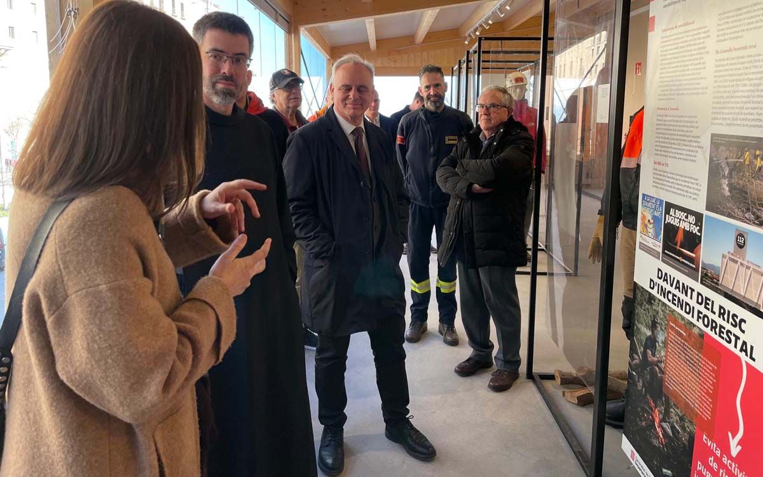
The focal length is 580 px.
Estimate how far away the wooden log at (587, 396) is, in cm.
286.5
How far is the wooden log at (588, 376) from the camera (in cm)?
297.2
